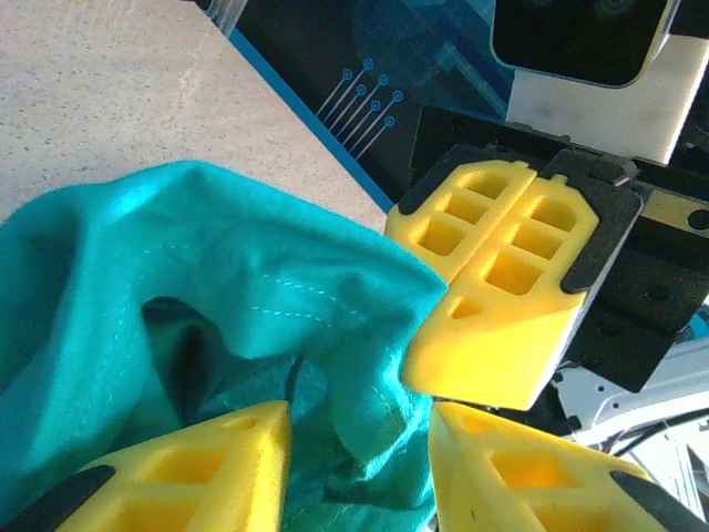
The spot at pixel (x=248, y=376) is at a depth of 3.9 inches.
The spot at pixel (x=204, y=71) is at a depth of 25.1 inches.
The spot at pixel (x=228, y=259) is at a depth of 3.1 inches.
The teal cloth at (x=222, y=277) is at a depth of 3.2 inches.
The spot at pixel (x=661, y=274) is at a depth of 5.0 inches.
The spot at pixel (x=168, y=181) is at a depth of 2.7 inches.
